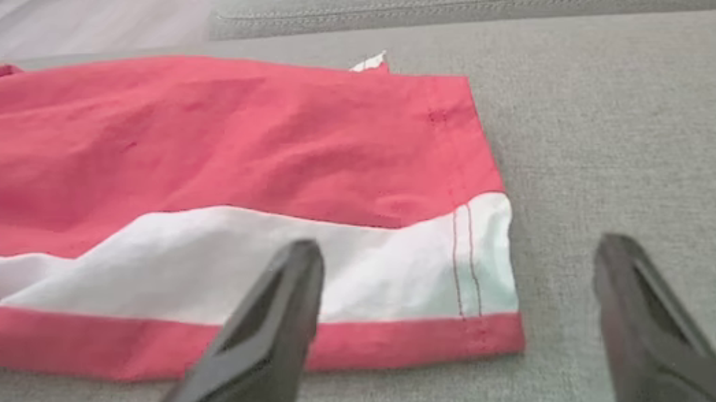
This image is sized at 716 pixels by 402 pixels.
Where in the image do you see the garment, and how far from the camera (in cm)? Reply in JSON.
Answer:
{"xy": [119, 192], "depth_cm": 25.5}

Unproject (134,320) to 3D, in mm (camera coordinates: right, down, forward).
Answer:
(-63, 34, 201)

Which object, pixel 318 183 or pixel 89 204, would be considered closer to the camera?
pixel 318 183

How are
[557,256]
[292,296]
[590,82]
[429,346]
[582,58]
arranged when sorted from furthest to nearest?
[582,58]
[590,82]
[557,256]
[429,346]
[292,296]

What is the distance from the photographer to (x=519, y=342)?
182 mm

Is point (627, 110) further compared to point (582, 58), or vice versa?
point (582, 58)

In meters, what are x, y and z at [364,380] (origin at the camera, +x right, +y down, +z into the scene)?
(0.002, 0.050, 0.189)

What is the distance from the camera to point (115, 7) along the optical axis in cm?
183.1

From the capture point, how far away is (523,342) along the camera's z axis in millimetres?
183

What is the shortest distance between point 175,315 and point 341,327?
0.049 m

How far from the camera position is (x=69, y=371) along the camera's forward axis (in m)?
0.203

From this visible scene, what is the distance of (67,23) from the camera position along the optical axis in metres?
1.767

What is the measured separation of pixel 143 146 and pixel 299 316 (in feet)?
0.583

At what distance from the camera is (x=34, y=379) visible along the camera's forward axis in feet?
0.694

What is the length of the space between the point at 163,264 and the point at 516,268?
0.107m

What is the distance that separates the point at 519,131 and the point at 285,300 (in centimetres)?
20.2

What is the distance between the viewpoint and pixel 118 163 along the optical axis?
25.7 centimetres

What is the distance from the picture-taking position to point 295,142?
23.3cm
